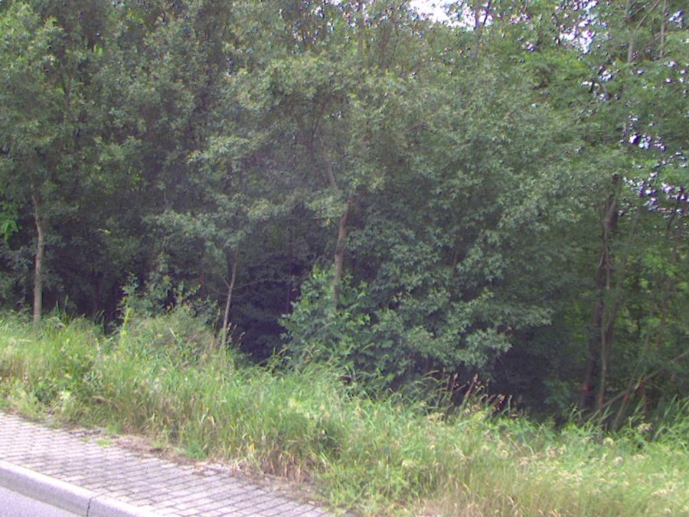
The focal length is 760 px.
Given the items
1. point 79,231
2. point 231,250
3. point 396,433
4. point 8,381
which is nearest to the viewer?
point 396,433

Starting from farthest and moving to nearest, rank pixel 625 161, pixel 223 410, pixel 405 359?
pixel 625 161
pixel 405 359
pixel 223 410

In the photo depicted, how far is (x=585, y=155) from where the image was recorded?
10283mm

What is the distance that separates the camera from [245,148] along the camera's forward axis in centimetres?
1117

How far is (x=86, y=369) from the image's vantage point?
678 centimetres

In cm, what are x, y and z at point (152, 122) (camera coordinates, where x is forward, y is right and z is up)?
(1319, -339, 231)

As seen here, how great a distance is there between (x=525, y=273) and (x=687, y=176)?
2390 millimetres

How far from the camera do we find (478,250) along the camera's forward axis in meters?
10.1

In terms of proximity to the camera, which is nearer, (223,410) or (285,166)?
(223,410)

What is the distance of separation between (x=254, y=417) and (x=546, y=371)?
1090 centimetres

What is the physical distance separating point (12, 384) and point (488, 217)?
20.9 feet

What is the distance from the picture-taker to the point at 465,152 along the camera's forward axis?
397 inches

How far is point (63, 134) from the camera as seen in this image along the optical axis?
12.8m

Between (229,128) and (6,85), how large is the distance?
3932mm

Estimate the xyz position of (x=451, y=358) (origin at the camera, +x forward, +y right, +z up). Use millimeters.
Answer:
(10510, 1444, -1329)

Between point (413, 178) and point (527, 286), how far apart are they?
258cm

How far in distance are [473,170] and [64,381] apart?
592 cm

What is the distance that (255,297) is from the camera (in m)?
19.5

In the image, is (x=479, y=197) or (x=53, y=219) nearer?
(x=479, y=197)

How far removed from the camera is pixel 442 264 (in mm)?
10644

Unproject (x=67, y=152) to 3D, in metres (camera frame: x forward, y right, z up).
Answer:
(14.36, -5.38, 1.99)

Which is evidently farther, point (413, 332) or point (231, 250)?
point (231, 250)

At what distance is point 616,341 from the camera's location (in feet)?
50.5
